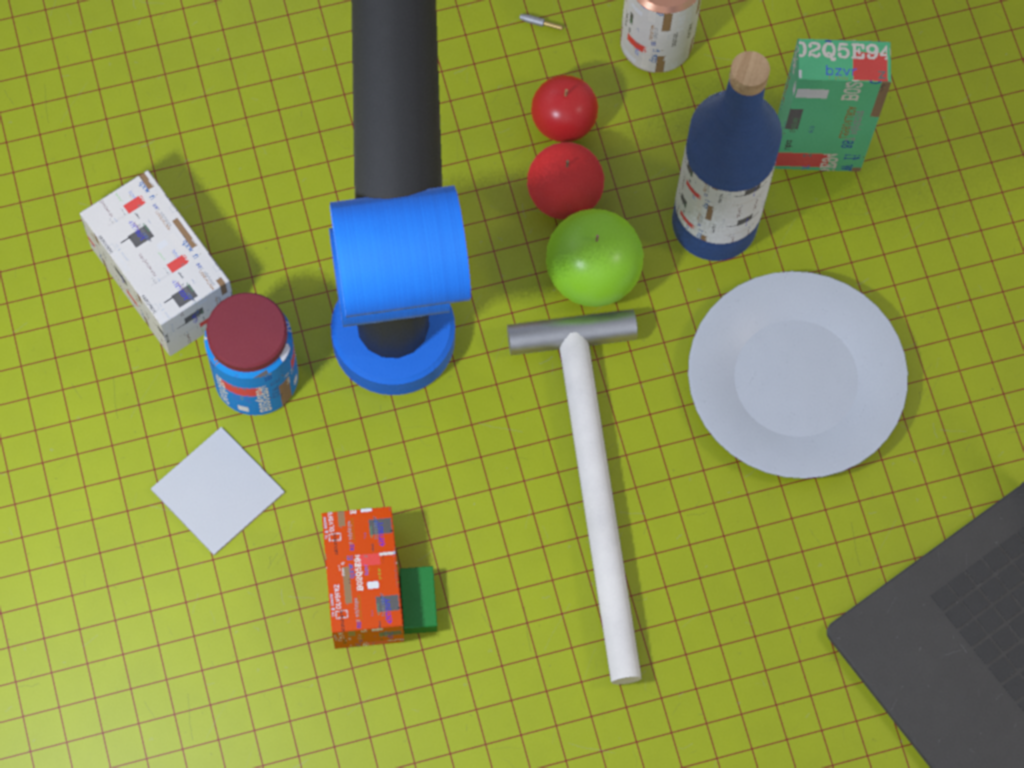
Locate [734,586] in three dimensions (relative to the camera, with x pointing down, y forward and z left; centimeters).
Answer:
(17.1, 221.5, -18.7)

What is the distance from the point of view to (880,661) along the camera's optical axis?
85.95 inches

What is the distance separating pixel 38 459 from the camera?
224.0cm

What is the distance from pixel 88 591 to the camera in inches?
86.70

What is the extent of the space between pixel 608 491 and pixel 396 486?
0.594 ft

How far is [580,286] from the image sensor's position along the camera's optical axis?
88.22 inches

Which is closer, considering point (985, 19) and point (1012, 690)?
point (1012, 690)

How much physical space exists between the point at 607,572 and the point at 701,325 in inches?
9.46

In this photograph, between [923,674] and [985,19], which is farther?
[985,19]

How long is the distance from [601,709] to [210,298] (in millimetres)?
477

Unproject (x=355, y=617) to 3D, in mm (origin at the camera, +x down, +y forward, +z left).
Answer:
(190, 2142, 127)

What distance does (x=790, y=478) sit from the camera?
2.248 m

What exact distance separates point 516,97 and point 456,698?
553 mm

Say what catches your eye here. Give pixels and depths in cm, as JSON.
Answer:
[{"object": "block", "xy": [418, 600], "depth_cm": 218.3}, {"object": "tile", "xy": [217, 491], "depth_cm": 222.8}]

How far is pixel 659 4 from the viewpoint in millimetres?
2261

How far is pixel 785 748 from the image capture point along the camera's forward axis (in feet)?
7.116

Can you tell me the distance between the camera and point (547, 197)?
2278mm
